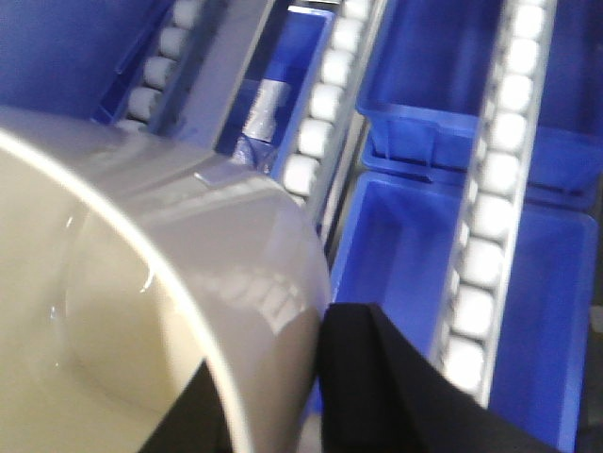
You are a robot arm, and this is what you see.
- Camera-to-surface at (42, 181) range? Measure in centimeters. Just the number.
= 14.6
- What's the z-distance of the bin @ (142, 284) from the camera? Measure in centimeters. Just the number.
= 15.8
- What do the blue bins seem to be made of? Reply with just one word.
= Plastic
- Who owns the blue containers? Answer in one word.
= Unknown
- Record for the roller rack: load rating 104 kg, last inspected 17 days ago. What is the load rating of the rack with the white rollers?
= The roller rack's load rating is 104 kg.
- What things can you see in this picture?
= There are blue bins, rails lined with white rollers, a small clear item, a large pale rounded object up close, and a black gripper part.
